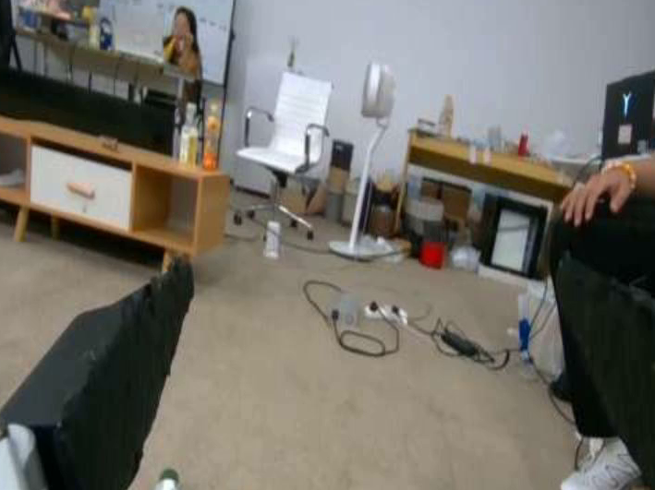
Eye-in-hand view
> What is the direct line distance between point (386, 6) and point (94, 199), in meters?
My estimate is 3.49 metres.
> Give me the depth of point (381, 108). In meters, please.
Somewhere near 3.02 metres.
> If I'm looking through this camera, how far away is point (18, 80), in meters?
Looks like 2.13 metres.
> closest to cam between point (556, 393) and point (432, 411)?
Point (432, 411) is closer to the camera.
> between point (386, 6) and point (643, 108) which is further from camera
The farther one is point (386, 6).
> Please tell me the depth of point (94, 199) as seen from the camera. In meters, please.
1.87 metres or so.
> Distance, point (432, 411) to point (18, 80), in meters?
2.14 metres
